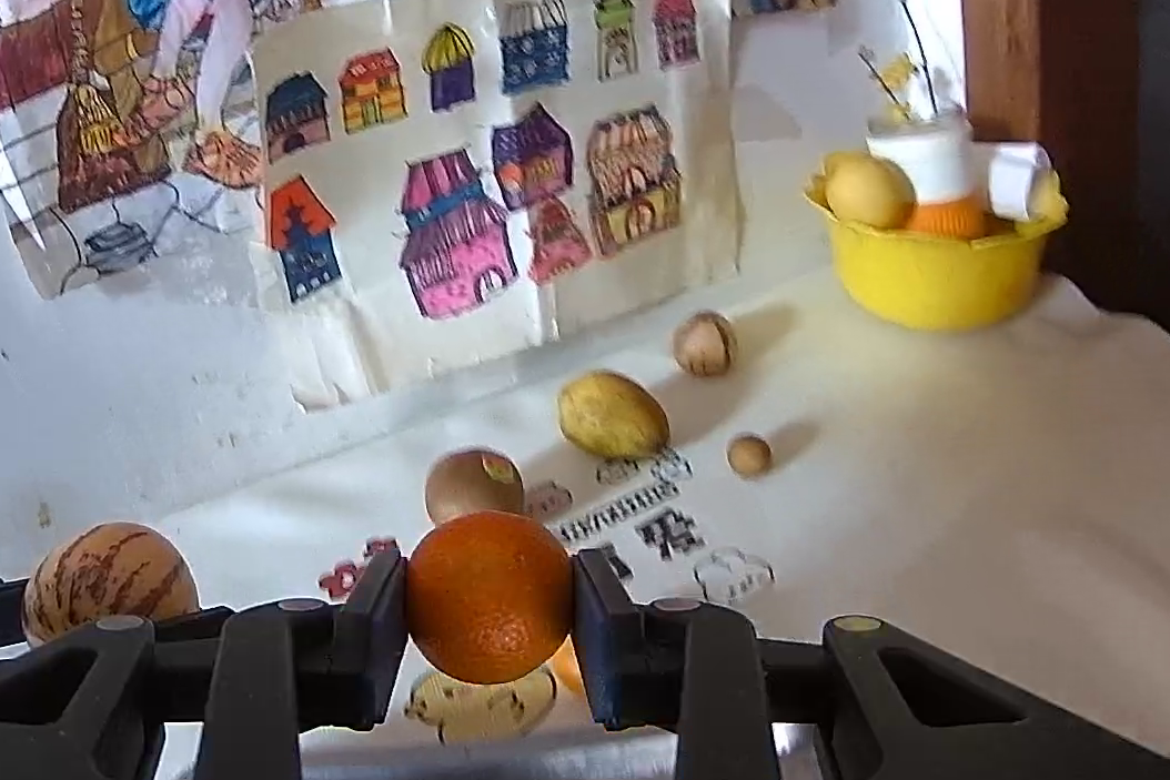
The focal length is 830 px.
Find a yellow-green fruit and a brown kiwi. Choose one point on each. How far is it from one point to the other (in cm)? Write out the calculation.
Yellow-green fruit: pixel (614, 415), depth ≈ 50.2 cm
Brown kiwi: pixel (475, 485), depth ≈ 46.1 cm
Difference across the image ≈ 9.1 cm
Depth difference = 50.2 − 46.1 = 4.1 cm
Total distance = √(difference across the image² + depth difference²) = √(9.1² + 4.1²) = 10.0 cm
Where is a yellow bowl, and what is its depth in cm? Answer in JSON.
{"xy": [941, 274], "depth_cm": 52.1}
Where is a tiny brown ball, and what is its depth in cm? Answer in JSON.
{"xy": [749, 457], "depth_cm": 47.9}
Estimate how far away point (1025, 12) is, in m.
0.52
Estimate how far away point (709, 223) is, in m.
0.63
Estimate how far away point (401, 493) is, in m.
0.54
